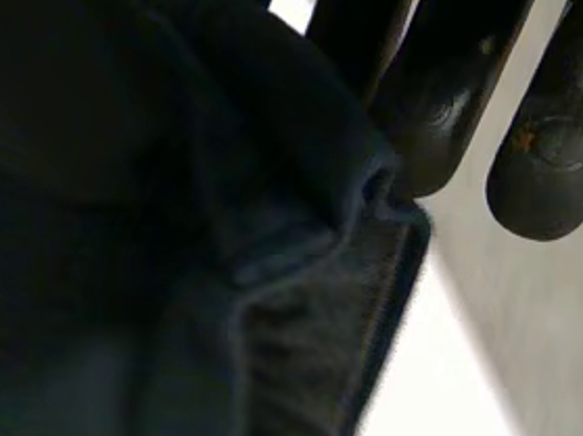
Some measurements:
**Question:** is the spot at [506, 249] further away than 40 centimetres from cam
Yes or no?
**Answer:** Yes

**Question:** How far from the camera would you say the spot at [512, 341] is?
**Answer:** 65.9 centimetres

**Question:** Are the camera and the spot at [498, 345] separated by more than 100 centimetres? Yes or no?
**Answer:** No

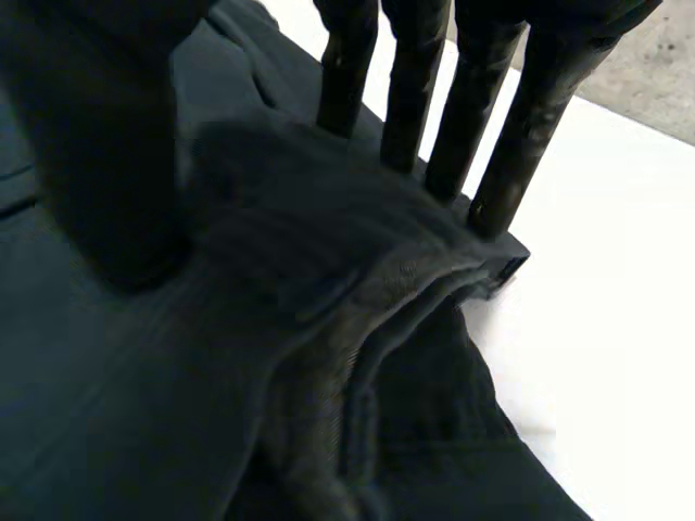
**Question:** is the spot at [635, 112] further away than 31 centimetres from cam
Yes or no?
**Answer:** Yes

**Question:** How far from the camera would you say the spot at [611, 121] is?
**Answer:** 45.4 centimetres

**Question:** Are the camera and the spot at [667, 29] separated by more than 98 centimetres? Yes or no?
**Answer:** No

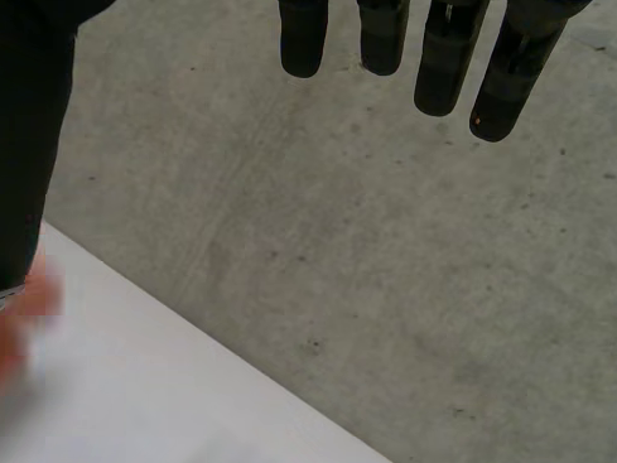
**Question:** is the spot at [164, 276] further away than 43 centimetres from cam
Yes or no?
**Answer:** Yes

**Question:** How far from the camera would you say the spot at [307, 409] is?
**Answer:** 66.4 centimetres

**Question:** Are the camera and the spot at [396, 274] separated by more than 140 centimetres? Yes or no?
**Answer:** No

